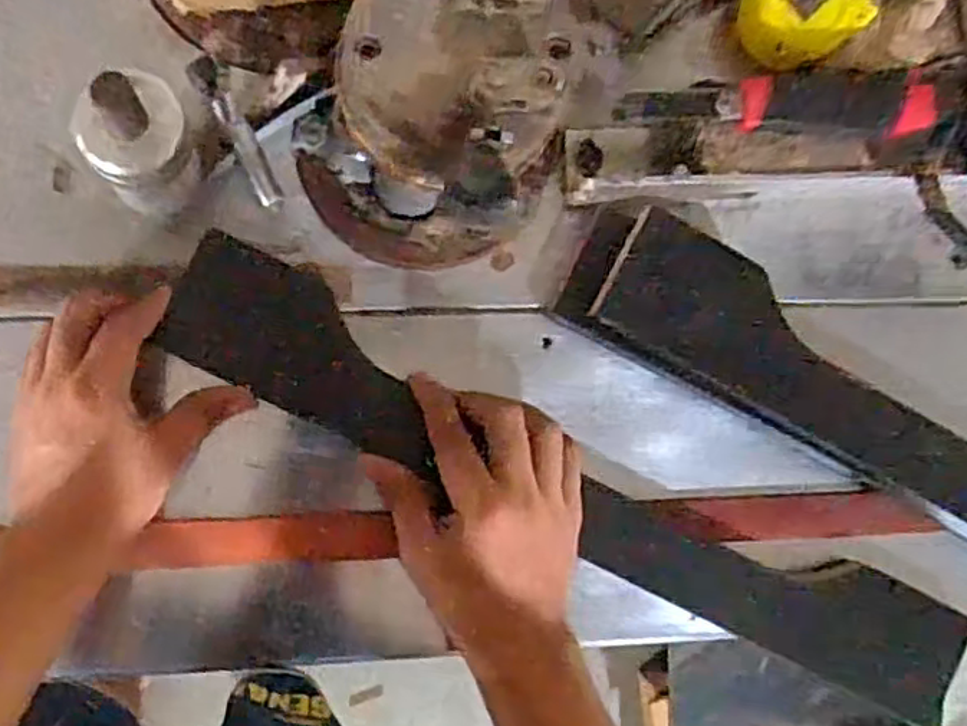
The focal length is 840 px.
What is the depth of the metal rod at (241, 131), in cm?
49.7
